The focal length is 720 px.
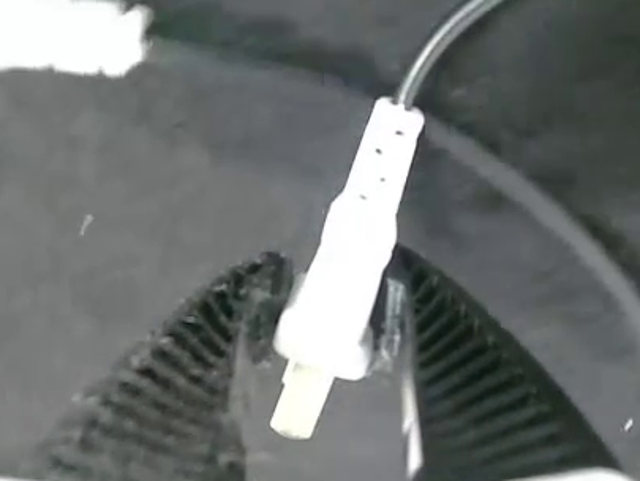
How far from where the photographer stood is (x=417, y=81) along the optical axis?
11.2cm

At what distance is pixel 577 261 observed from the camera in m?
0.136

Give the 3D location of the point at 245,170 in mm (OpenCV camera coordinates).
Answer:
(-14, -13, 134)

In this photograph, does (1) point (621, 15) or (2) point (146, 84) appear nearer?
(1) point (621, 15)

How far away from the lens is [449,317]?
0.111 m

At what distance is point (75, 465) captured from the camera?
0.089 metres

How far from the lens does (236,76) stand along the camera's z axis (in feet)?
0.389

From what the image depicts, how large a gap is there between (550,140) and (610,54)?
1.8cm

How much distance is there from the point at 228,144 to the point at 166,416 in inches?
2.07

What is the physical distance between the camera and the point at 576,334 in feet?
0.499

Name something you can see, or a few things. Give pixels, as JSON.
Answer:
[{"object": "plain white plug", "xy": [362, 196]}]

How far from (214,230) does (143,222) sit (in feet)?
0.049

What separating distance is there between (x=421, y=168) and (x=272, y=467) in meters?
0.131

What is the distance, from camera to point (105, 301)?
0.175m

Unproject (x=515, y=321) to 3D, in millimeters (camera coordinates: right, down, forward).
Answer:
(42, 17, 153)

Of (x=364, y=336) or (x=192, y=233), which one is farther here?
(x=192, y=233)

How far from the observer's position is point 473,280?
0.145 metres

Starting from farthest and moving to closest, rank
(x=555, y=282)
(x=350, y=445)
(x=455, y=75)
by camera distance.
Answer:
1. (x=350, y=445)
2. (x=555, y=282)
3. (x=455, y=75)
